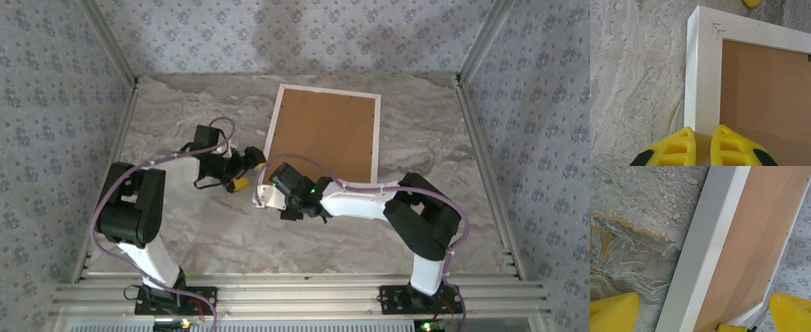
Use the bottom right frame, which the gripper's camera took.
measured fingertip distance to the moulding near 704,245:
3.8 cm.
